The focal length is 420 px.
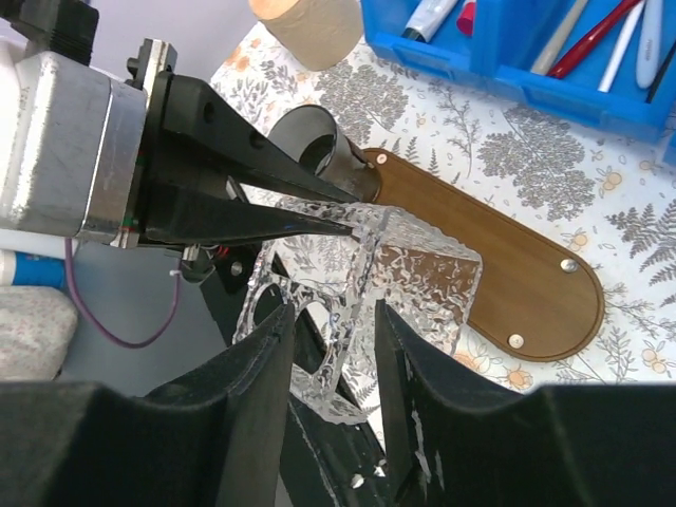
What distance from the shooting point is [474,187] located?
1.387ft

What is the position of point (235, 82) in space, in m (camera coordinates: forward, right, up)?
(0.667, -0.167, 0.283)

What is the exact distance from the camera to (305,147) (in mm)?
423

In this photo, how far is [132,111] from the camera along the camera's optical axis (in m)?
0.103

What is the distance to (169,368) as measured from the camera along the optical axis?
2.014 ft

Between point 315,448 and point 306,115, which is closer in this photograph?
point 306,115

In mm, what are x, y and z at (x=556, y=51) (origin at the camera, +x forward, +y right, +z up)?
(395, 209, 199)

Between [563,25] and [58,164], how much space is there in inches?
17.95

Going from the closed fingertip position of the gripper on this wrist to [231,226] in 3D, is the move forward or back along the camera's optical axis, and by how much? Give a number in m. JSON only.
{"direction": "forward", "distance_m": 0.033}

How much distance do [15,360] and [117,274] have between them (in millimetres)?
213

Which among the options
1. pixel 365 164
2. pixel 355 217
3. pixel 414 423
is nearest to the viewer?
pixel 414 423

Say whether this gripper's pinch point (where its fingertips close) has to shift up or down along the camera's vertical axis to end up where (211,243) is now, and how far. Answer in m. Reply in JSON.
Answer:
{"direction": "up", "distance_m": 0.026}

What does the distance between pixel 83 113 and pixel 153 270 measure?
63.7 centimetres

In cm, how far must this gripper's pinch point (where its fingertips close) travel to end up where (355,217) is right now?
6.8

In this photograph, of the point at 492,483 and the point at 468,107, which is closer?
the point at 492,483

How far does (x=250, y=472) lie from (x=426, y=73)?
460 millimetres

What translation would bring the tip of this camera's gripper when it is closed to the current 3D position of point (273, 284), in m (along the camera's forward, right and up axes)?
(0.087, -0.036, 0.004)

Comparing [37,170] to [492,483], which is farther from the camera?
[37,170]

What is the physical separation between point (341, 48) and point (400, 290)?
43.1 centimetres

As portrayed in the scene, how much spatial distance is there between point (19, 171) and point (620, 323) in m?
0.394

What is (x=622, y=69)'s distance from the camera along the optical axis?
36.6 centimetres

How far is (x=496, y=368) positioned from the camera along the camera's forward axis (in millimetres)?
377

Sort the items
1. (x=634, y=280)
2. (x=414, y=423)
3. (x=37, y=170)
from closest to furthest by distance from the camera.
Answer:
(x=414, y=423), (x=37, y=170), (x=634, y=280)

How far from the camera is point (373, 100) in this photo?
0.513 metres

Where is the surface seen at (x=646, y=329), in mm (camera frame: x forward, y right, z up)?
(325, 245, -56)

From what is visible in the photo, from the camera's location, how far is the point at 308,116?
39.1 cm

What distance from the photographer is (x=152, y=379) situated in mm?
631
